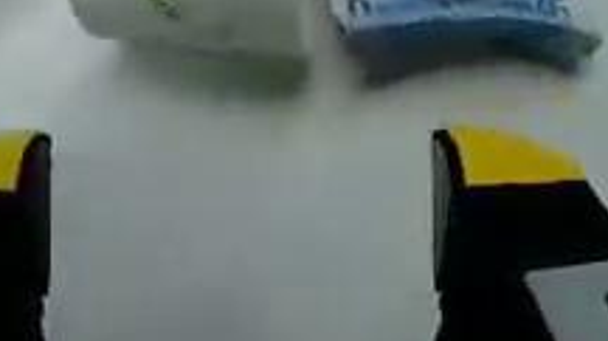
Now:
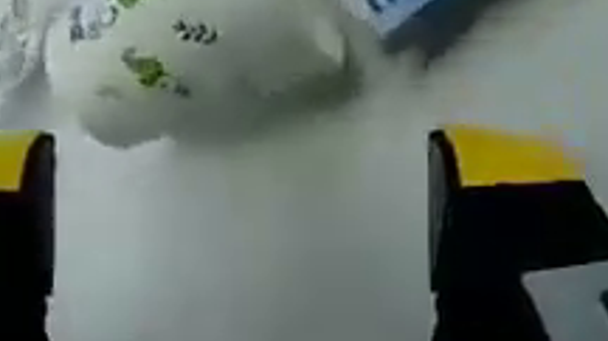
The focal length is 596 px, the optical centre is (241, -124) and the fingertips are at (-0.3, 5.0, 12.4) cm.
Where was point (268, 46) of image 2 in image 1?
[264, 15]
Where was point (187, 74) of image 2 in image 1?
[185, 4]
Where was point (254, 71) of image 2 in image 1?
[238, 27]
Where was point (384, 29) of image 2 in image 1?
[350, 28]
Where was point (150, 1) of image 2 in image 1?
out of view
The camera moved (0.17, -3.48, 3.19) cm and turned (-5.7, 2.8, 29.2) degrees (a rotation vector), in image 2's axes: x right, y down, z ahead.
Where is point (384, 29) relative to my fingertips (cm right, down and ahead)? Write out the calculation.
Same point in image 1: (350, 28)
Lens distortion: small
Without the rotation = (350, 28) rotated by (5.7, -2.8, -29.2) degrees = (364, -95)
Disparity in y = -95 - 29 = -124 px
Pixels from centre = -95 - (-124) = 29 px
Depth = (focal length * move down - pixels from centre * move ahead) / disparity = (596 * (-3.48) - 29 * 3.19) / (-124) = (-2074.08 - 92.51) / (-124) = -2166.59 / (-124) = 17.5 cm
Right of the camera ≈ 4.3 cm
Down from the camera ≈ 4.7 cm
Offset = (right, down, depth) - fingertips = (4.3, 4.7, 17.5) - (-0.3, 5.0, 12.4) = (4.6, -0.3, 5.1) cm
Would the fingertips close on that exact spot? no
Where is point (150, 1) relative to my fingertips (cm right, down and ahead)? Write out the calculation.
Same point in image 1: out of view, so can't triangulate
Depth ≈ 16.2 cm
Right of the camera = (x - centre x) * depth / focal length = (150 - 241) * 16.2 / 596 = -2.5 cm
Down from the camera = (y - centre y) * depth / focal length = (1 - (-124)) * 16.2 / 596 = 3.4 cm
Offset = (right, down, depth) - fingertips = (-2.5, 3.4, 16.2) - (-0.3, 5.0, 12.4) = (-2.2, -1.6, 3.8) cm
Would the fingertips close on that exact spot? no
